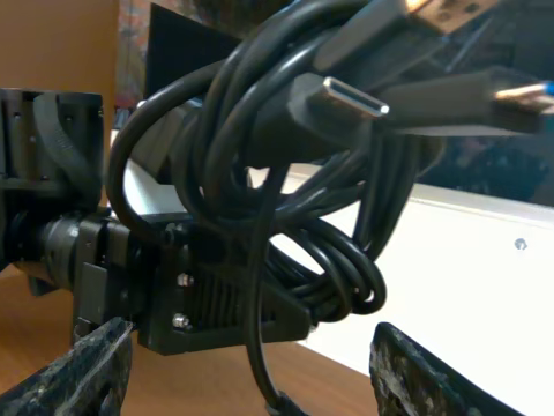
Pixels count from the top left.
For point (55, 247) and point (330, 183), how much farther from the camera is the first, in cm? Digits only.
6.3
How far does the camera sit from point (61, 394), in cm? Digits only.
6.2
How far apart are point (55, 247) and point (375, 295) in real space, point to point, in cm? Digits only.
17.8
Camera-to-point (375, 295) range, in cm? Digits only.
15.7
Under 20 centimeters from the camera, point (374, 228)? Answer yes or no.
Yes
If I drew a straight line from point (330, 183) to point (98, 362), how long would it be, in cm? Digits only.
10.2
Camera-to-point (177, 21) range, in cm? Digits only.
113.4
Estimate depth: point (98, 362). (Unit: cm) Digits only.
7.3
